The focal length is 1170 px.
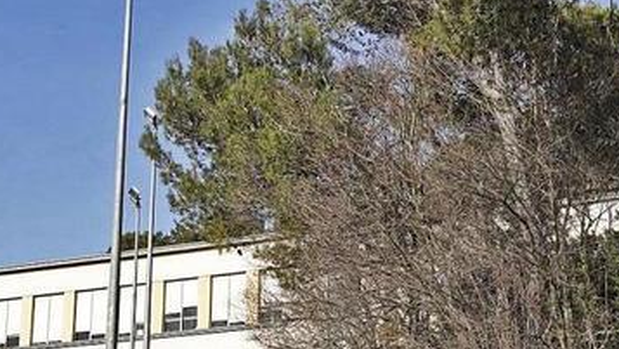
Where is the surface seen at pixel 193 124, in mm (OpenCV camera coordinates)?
(-3428, -1487, 35674)

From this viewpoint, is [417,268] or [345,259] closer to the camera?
[417,268]

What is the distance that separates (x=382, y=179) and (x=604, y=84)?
3.64 metres

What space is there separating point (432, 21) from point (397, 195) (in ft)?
9.57

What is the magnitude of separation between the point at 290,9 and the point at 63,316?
3906 cm

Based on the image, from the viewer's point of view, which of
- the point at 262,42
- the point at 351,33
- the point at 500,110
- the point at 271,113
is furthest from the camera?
the point at 262,42

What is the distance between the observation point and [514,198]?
14.1m

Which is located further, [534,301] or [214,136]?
[214,136]

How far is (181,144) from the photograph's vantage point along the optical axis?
120 feet

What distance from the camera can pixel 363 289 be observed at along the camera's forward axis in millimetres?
17561

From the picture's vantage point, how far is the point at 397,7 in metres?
18.2

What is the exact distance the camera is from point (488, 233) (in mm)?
13919

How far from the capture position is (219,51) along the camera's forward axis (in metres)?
35.2

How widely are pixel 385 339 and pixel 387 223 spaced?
5.82ft

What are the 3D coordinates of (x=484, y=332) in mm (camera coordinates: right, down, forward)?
(1957, 1765, 12922)

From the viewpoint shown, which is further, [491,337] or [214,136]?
[214,136]

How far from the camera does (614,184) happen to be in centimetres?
1524

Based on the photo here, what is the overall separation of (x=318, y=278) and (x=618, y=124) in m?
6.61

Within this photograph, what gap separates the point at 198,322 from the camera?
54773 millimetres

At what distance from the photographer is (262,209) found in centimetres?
2596

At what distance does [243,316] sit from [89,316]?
922 centimetres

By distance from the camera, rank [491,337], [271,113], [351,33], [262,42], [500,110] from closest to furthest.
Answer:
[491,337]
[500,110]
[351,33]
[271,113]
[262,42]

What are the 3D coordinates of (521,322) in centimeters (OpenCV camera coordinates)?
(239, 167, 1304)
